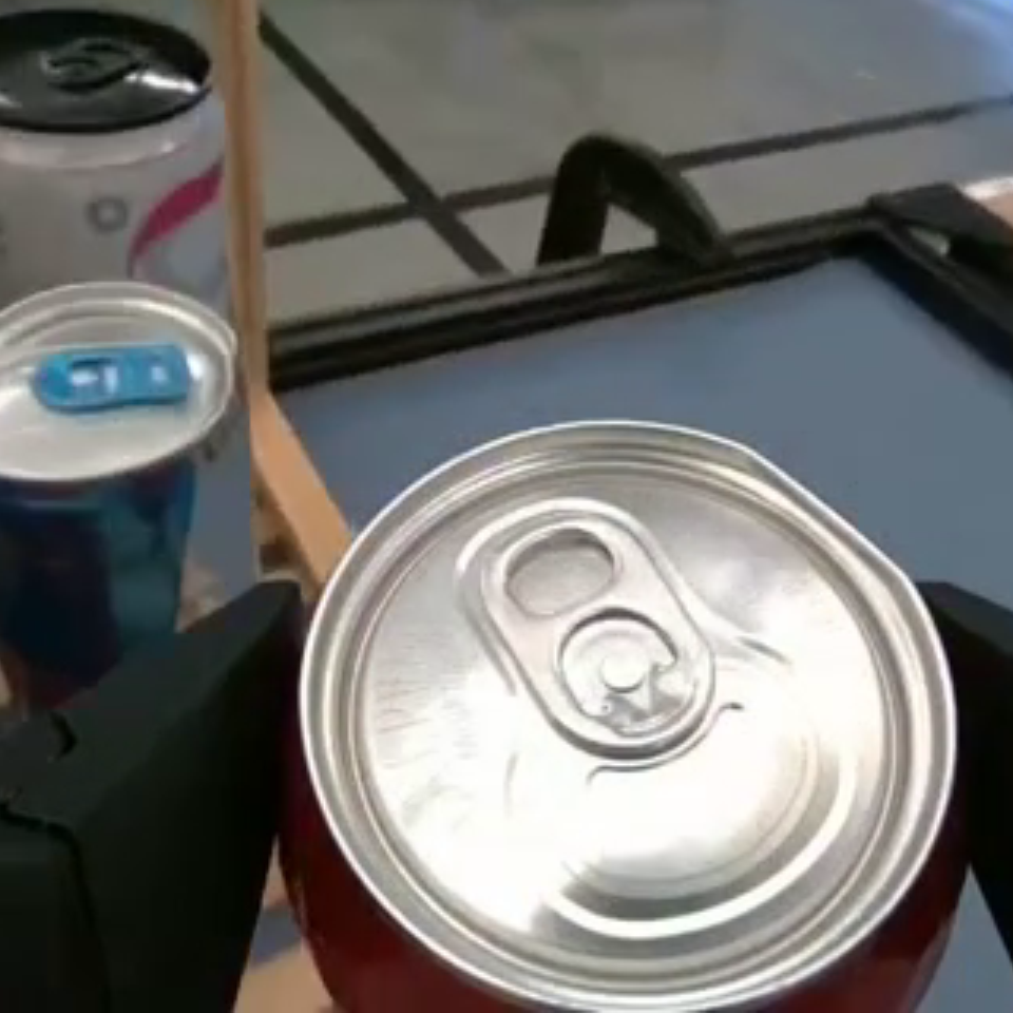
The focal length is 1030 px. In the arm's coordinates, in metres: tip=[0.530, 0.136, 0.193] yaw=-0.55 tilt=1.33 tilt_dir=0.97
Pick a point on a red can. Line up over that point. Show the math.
Red can: pixel (628, 704)
Where the gripper would land: (606, 633)
Error right in the image: about -0.003 m
Error up in the image: about -0.022 m
Image right, in the arm's axes = (cos(yaw), sin(yaw)) = (cos(-0.55), sin(-0.55)) = (0.853, -0.523)
Image up, in the arm's axes = (-sin(yaw), cos(yaw)) = (0.523, 0.853)
Move = error right * image right + error up * image up = -0.003 * (0.853, -0.523) + (-0.022) * (0.523, 0.853) = (-0.014, -0.017) m
Target = tip + move = (0.530, 0.136) + (-0.014, -0.017) = (0.516, 0.119) m
Length of the move = sqrt((-0.014)^2 + (-0.017)^2) = 0.022 m
Lined up to begin with (within 0.02 m)? 0.022 >= 0.02, so no
